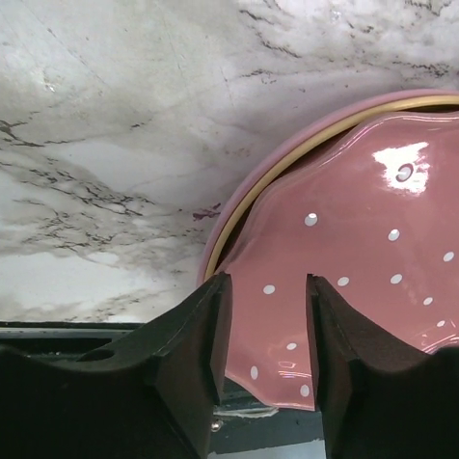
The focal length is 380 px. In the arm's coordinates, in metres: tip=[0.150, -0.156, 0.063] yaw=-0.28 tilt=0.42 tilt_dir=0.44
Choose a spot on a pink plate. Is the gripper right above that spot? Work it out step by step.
Pink plate: at (438, 224)
Going straight down, the gripper lands at: (253, 251)
Offset right in the image ≈ 0.094 m
Offset up in the image ≈ -0.002 m
Image right, in the arm's axes = (cos(yaw), sin(yaw)) = (cos(-0.28), sin(-0.28)) = (0.961, -0.276)
Image up, in the arm's axes = (-sin(yaw), cos(yaw)) = (0.276, 0.961)
Move = offset right × image right + offset up × image up = 0.094 × (0.961, -0.276) + (-0.002) × (0.276, 0.961) = (0.090, -0.028) m
Goal = tip + move = (0.150, -0.156) + (0.090, -0.028) = (0.240, -0.184) m
Length of the move = √(0.090² + (-0.028)²) = 0.094 m
Lined up (within 0.02 m)? 0.094 ≥ 0.02, so no
